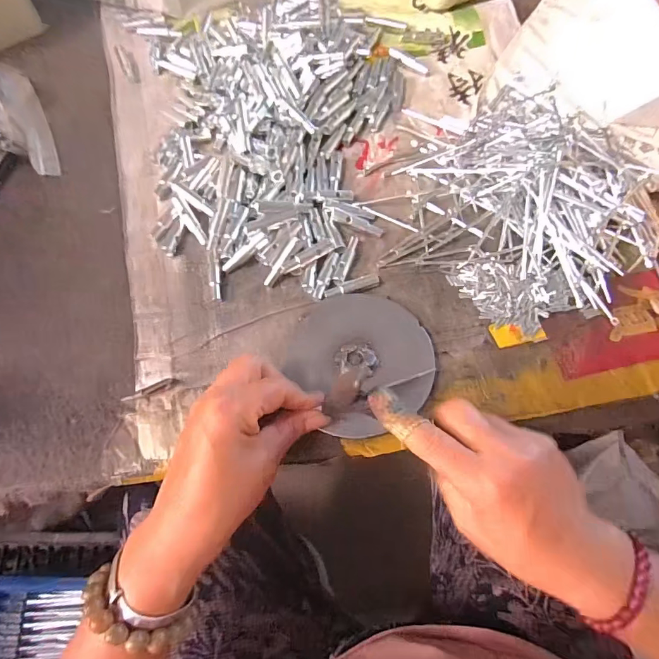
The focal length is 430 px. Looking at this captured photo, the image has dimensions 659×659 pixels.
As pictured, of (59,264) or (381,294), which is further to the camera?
(59,264)

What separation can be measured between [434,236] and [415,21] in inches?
12.62

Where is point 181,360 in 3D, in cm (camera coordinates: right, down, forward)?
(-12.5, 2.9, 37.7)

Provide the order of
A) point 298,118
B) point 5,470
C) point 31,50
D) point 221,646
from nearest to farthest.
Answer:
1. point 5,470
2. point 221,646
3. point 298,118
4. point 31,50

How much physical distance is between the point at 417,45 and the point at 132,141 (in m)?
0.350

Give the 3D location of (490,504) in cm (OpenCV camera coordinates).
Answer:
(9.5, 10.3, 23.6)

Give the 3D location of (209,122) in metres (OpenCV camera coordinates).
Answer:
(-0.126, -0.219, 0.499)

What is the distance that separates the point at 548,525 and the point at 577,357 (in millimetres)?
171

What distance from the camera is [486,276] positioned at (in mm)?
392

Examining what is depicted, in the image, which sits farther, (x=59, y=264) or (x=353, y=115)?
(x=353, y=115)

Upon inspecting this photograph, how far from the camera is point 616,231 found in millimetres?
385

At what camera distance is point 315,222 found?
0.431 m

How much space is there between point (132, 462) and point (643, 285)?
468mm

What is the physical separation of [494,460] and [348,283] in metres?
0.209

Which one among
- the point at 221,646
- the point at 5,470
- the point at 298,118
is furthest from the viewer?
the point at 298,118

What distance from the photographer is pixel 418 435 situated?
0.851 ft

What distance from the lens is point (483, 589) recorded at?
15.76 inches

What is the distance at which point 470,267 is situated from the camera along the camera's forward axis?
15.80 inches

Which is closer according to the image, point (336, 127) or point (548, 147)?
point (548, 147)

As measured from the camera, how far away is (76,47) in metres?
0.573

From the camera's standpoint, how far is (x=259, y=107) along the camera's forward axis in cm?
47.4

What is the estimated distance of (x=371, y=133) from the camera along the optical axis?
49.0 cm

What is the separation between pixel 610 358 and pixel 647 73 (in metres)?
0.338
